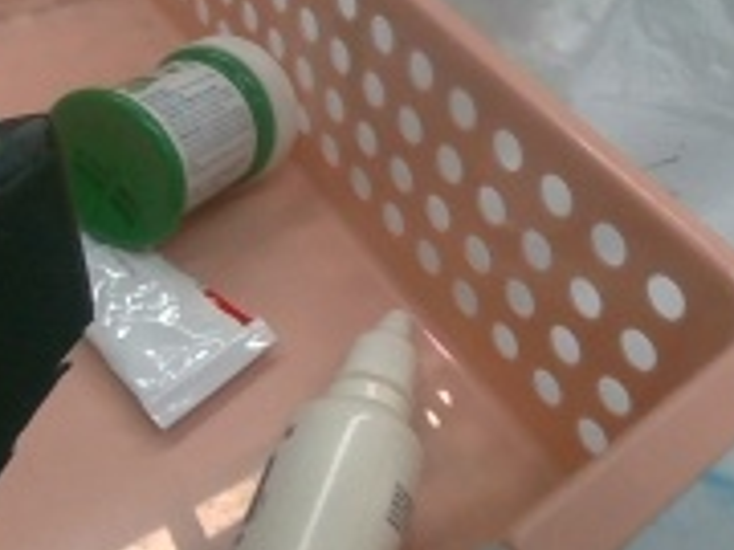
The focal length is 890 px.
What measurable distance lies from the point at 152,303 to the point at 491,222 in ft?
0.27

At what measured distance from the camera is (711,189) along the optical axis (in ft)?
0.90

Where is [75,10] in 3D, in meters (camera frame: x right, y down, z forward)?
(-0.097, -0.090, 0.305)

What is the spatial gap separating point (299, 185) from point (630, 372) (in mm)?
122

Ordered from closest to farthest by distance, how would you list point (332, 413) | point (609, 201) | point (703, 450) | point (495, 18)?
1. point (703, 450)
2. point (609, 201)
3. point (332, 413)
4. point (495, 18)

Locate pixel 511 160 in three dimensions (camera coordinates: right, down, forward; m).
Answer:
(0.030, -0.023, 0.178)

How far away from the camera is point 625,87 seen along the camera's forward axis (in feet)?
0.99

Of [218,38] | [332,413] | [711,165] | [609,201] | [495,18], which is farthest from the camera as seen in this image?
[495,18]

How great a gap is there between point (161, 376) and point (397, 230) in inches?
2.60

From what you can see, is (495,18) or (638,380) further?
(495,18)

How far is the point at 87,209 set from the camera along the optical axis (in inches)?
8.70

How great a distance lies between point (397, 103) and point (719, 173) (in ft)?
0.44

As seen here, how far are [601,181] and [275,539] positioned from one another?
8.8cm

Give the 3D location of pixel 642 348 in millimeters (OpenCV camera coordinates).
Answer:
(53, 14, 166)

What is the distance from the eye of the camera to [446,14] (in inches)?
7.24

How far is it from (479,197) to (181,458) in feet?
0.29

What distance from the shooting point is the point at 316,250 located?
0.805 feet

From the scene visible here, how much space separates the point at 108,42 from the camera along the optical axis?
0.30m

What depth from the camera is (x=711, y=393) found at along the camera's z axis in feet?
0.42

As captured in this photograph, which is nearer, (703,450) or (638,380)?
(703,450)

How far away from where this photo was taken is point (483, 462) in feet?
0.68

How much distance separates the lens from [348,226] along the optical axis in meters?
0.25

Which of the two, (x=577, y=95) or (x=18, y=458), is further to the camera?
(x=577, y=95)
